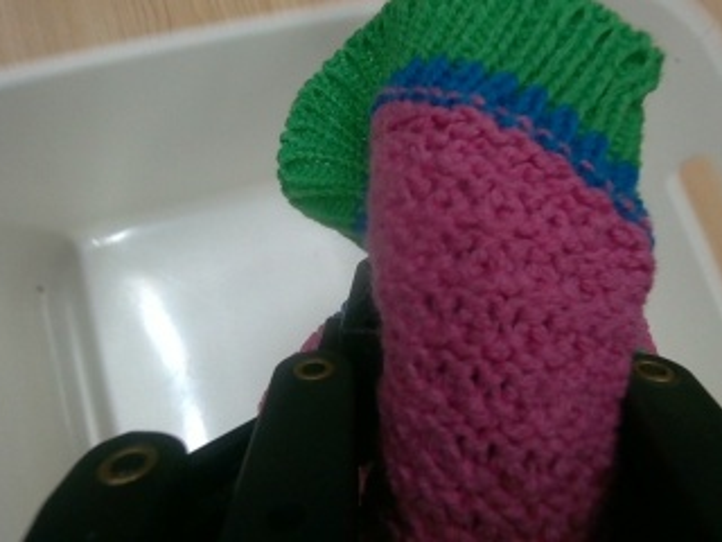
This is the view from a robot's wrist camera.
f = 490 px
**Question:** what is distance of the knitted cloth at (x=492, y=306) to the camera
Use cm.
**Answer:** 6.4 cm

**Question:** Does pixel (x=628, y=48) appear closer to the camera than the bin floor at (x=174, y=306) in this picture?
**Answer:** yes

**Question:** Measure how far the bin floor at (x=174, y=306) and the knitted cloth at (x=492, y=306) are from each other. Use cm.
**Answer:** 18.4 cm

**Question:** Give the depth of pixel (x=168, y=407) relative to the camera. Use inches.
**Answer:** 8.3 in

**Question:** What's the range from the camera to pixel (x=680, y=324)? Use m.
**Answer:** 0.209 m

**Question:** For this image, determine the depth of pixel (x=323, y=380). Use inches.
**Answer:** 2.8 in

